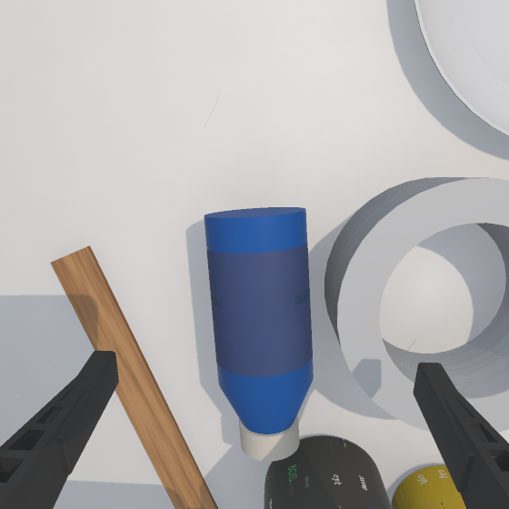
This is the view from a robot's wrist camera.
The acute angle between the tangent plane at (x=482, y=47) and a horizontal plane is 0°.
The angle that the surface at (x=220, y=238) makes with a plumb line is 52°.
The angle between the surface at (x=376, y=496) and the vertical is 0°.
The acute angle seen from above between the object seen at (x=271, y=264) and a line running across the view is 86°.
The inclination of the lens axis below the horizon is 79°.
